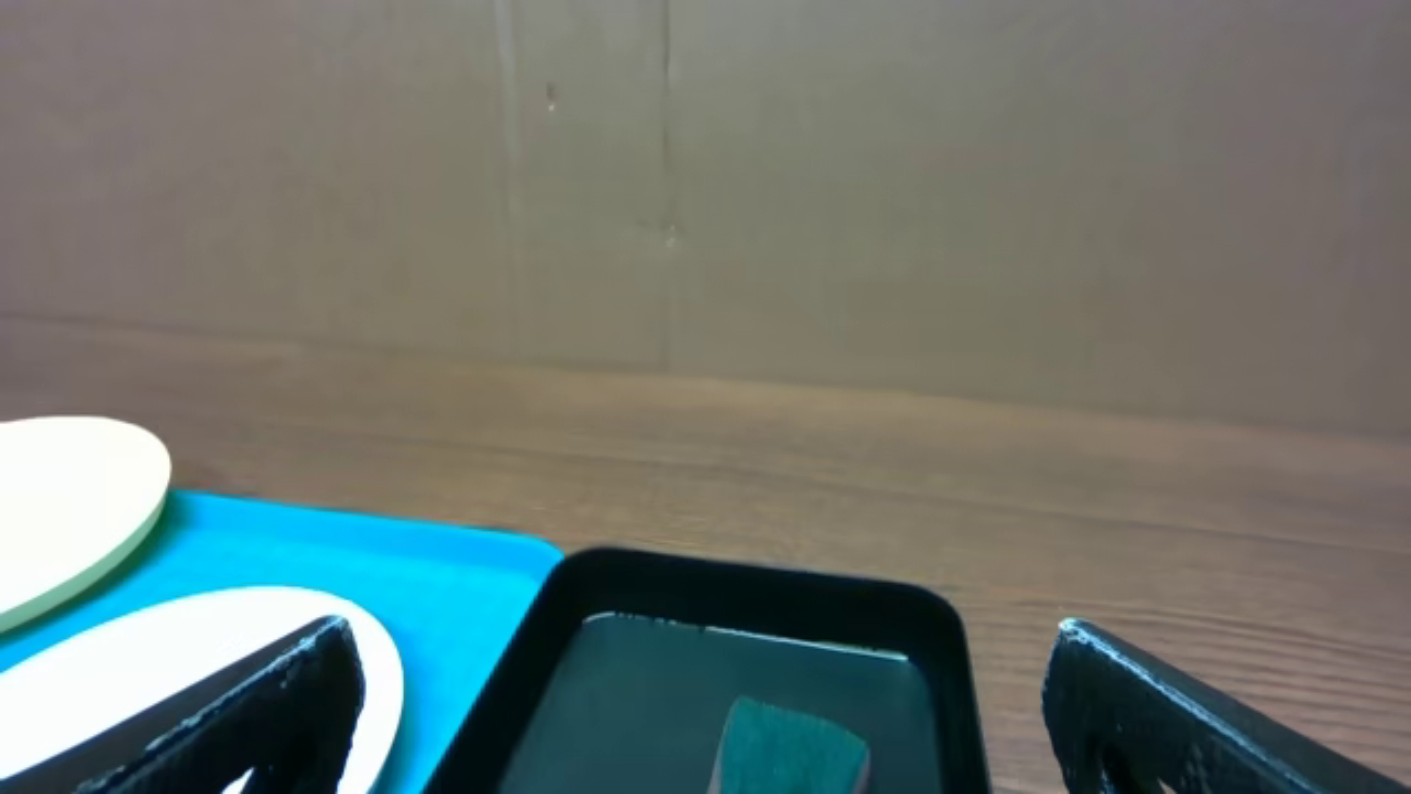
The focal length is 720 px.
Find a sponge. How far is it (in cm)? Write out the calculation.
Pixel: (796, 748)
Edges: (719, 745), (867, 745)
Size in the image = 867 - 719 = 148 px
Actual size: about 5.5 cm
Depth = focal length * actual size / size in the image = 720 * 5.5 / 148 = 26.8 cm
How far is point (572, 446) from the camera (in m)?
0.533
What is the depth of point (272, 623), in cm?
34.2
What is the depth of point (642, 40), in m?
0.555
